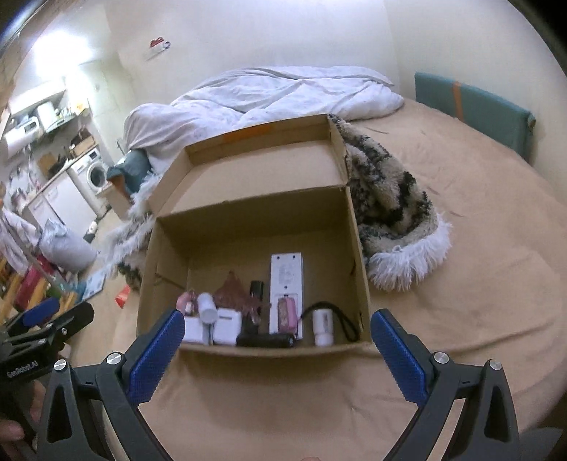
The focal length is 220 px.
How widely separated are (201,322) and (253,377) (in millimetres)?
109

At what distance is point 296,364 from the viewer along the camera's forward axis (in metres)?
0.243

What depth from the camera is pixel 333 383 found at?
0.704 ft

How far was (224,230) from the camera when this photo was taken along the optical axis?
0.338m

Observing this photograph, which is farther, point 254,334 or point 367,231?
point 367,231

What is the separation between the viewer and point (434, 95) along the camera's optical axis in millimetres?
914

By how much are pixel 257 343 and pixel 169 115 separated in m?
0.656

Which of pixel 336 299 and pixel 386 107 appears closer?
pixel 336 299

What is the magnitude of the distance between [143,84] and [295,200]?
191.5cm

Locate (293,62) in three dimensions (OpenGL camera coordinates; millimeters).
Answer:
(75, 1216, -1284)

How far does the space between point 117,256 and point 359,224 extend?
462 mm

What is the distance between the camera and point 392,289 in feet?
0.942

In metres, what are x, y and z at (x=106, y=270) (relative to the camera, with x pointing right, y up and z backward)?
(-0.407, -0.083, -0.391)

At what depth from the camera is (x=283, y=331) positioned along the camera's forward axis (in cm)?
25.4

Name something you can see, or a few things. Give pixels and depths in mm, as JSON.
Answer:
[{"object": "small white tube", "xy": [324, 325], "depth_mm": 253}, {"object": "white remote", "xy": [286, 282], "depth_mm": 294}, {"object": "open cardboard box", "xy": [252, 228], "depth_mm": 336}, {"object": "black flashlight", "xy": [265, 340], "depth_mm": 250}, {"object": "white bottle", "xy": [207, 308], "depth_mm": 278}, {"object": "furry black-and-white blanket", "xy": [394, 210], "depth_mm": 317}]

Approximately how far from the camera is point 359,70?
47.57 inches

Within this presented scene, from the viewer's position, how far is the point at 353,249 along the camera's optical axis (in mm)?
248

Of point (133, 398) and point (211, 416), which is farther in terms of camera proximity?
point (211, 416)
